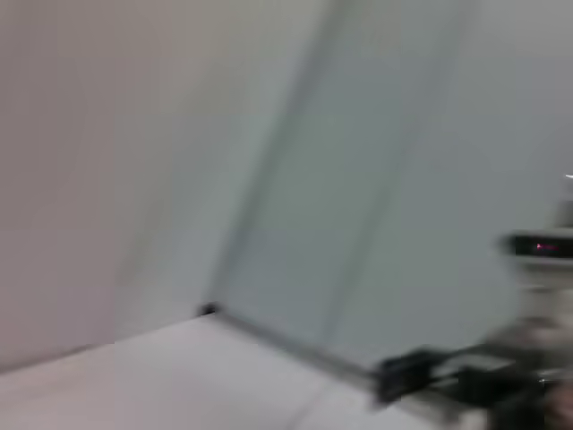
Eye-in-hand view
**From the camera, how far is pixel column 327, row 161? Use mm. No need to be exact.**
1227 mm

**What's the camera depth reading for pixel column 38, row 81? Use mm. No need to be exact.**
686 mm

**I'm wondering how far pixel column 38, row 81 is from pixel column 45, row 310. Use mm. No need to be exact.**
367 mm

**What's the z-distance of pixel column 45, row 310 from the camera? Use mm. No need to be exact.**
863 mm

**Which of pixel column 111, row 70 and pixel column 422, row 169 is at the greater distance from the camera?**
Pixel column 422, row 169

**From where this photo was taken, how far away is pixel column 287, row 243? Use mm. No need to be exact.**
1245 mm

